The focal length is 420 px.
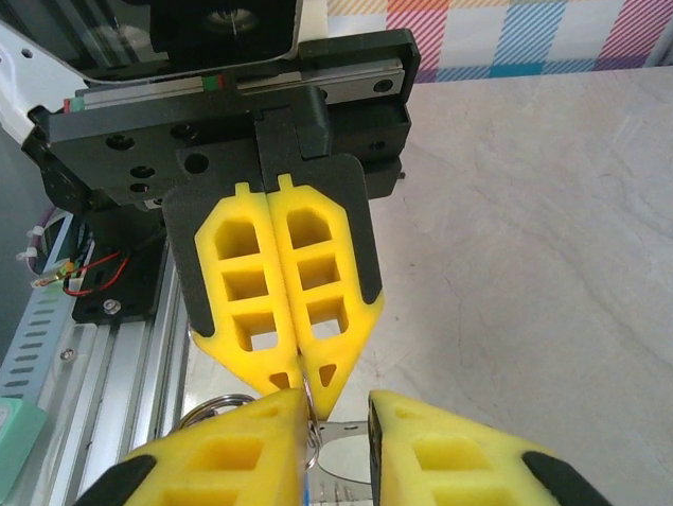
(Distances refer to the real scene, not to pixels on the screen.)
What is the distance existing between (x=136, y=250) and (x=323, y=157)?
332 millimetres

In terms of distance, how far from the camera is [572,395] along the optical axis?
31.2 centimetres

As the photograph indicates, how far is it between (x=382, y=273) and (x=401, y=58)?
0.895 feet

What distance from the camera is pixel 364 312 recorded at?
0.109 metres

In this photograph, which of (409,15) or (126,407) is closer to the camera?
(126,407)

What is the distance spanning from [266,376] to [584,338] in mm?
325

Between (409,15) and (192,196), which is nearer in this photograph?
(192,196)

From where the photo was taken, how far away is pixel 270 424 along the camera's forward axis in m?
0.073

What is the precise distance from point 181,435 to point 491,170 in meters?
0.472

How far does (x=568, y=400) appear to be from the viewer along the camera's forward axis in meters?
0.310

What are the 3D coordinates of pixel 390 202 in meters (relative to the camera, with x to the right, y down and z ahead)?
(0.057, -0.054, 0.445)

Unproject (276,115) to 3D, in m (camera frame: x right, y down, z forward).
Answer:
(-0.016, -0.037, 0.112)

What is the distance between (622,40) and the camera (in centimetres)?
65.3

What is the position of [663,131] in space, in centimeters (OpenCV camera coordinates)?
(40.8, -15.2, 51.9)

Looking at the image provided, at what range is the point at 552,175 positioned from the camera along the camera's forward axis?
47.0cm

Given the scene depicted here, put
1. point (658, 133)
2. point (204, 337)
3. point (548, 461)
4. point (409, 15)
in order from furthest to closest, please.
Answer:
point (409, 15)
point (658, 133)
point (204, 337)
point (548, 461)

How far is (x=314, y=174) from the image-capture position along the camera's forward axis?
10.9 cm

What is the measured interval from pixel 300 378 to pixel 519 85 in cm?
61.8

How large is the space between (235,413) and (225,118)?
0.247 ft

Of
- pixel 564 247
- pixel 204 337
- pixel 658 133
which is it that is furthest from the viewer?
pixel 658 133

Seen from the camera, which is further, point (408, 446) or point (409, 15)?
point (409, 15)

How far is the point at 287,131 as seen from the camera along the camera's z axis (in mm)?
111

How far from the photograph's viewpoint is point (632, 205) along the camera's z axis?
0.438m
